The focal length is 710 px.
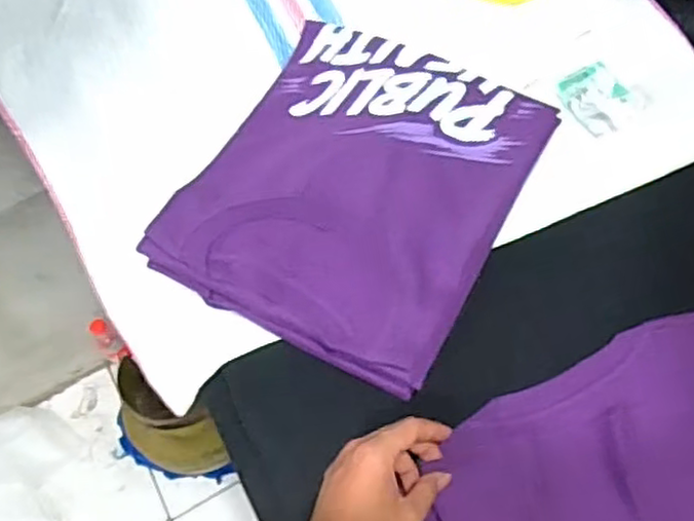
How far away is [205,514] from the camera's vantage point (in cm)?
137.1

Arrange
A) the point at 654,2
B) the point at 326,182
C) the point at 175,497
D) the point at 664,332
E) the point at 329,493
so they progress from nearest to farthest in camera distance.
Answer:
the point at 329,493 < the point at 664,332 < the point at 326,182 < the point at 654,2 < the point at 175,497

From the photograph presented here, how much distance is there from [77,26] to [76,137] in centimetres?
13.2

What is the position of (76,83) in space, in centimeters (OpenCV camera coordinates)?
(-30.5, -20.0, 81.9)

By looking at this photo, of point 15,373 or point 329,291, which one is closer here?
point 329,291

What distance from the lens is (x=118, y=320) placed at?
783 millimetres

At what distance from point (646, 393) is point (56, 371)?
1230 millimetres

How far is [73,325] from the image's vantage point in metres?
1.363

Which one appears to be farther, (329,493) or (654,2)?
(654,2)

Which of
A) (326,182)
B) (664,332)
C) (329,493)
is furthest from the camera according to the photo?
(326,182)

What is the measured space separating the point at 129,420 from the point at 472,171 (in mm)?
881

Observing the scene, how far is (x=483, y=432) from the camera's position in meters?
0.600

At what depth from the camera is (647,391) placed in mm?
592

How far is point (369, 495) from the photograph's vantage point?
0.509m

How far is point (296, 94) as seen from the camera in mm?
735

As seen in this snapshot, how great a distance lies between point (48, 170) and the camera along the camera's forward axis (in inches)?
32.22

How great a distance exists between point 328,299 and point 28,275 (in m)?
0.796

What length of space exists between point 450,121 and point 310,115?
0.141 m

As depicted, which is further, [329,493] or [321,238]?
[321,238]

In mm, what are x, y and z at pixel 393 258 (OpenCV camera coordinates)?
(42, -2, 633)

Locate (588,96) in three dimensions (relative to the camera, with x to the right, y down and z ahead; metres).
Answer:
(0.258, -0.175, 0.745)

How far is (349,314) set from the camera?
2.003 ft

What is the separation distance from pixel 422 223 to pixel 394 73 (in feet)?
0.540
